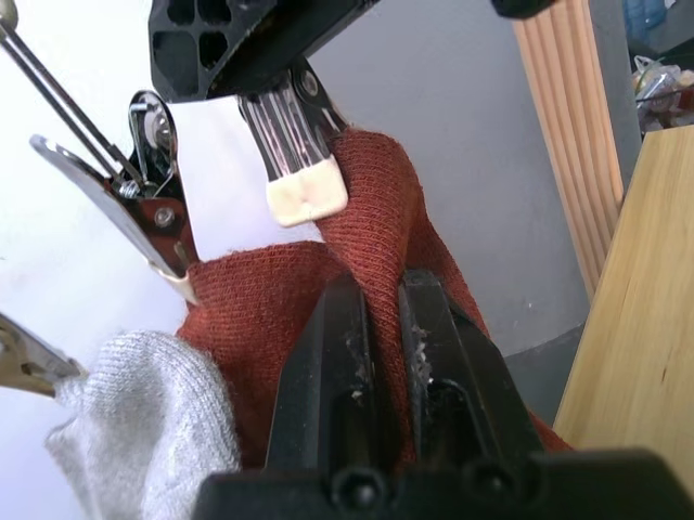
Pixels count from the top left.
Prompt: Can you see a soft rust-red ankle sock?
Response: Yes.

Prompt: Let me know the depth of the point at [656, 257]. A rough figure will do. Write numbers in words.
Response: Twenty-seven centimetres.

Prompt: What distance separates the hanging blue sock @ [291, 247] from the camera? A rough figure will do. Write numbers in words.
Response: Hanging blue sock not found.

